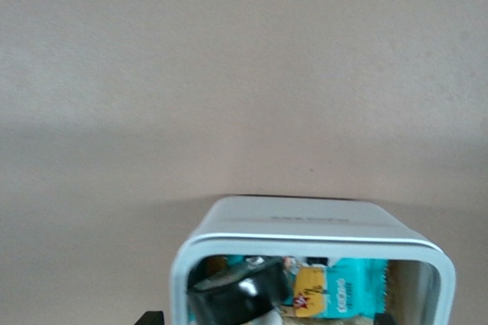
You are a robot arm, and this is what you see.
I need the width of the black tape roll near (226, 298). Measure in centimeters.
2.9 cm
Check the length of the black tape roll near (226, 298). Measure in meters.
0.051 m
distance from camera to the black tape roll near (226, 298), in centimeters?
17.6 cm
